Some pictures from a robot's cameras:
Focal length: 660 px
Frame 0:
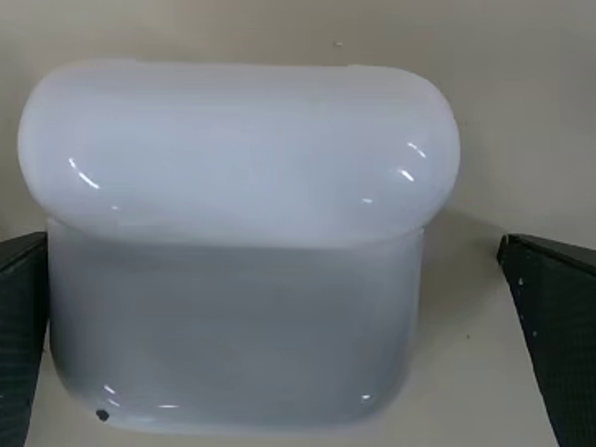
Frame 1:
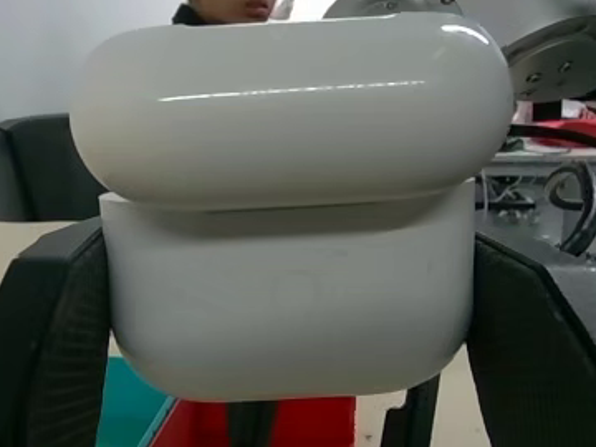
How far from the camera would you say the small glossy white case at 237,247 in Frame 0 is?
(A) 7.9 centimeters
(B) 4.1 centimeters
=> (A) 7.9 centimeters
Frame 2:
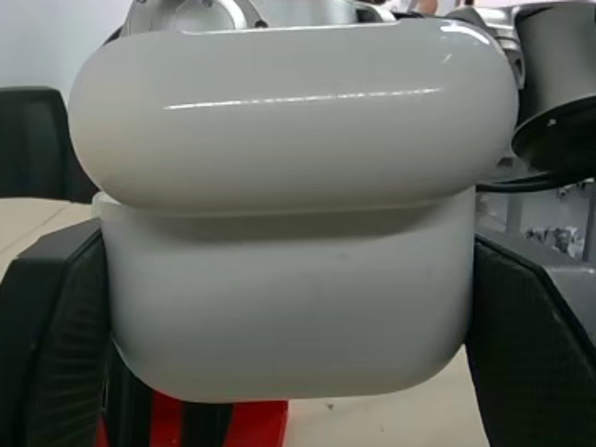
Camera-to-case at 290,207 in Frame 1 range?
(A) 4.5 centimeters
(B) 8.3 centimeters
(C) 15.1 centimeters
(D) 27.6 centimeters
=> (B) 8.3 centimeters
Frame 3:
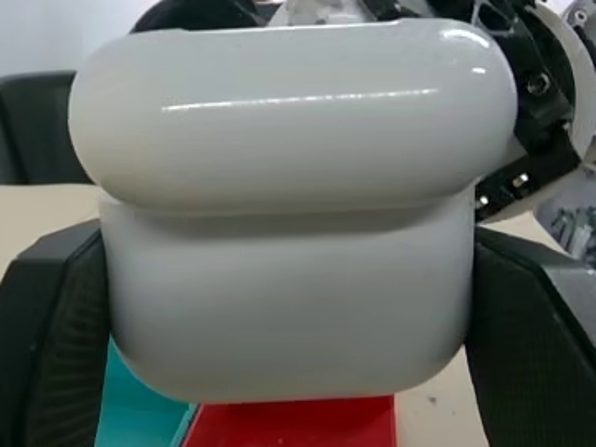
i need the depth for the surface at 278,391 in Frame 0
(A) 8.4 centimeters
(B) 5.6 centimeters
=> (A) 8.4 centimeters
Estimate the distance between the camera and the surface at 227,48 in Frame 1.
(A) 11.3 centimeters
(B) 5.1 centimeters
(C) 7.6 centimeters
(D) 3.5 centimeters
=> (C) 7.6 centimeters
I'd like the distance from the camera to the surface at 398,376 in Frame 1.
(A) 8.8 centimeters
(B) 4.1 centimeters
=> (A) 8.8 centimeters
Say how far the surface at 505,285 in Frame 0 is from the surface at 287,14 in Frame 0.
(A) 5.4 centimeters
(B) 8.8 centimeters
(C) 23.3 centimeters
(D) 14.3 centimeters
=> (A) 5.4 centimeters
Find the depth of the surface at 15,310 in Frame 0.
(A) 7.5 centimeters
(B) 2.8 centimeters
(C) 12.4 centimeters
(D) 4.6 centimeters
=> (A) 7.5 centimeters
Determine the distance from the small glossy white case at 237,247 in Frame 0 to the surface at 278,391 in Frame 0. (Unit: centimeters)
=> 2.0 centimeters
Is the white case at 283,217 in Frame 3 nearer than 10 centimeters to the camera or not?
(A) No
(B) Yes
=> (B) Yes
